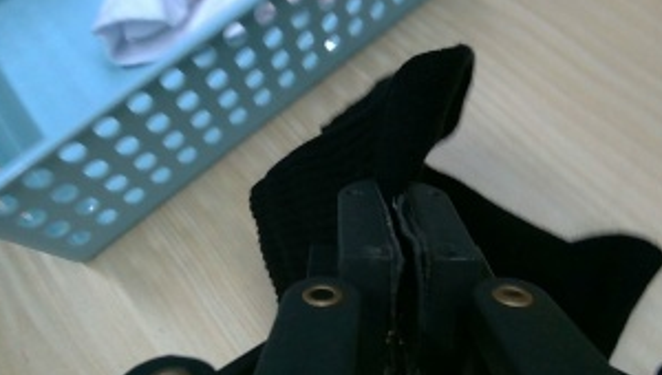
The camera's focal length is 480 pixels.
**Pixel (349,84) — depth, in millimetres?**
257 mm.

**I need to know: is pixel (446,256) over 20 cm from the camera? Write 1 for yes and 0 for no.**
0

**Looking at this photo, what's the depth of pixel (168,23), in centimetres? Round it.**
26 cm.

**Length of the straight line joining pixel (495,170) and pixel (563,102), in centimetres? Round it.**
5 cm.

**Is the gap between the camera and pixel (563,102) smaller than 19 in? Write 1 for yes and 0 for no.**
1

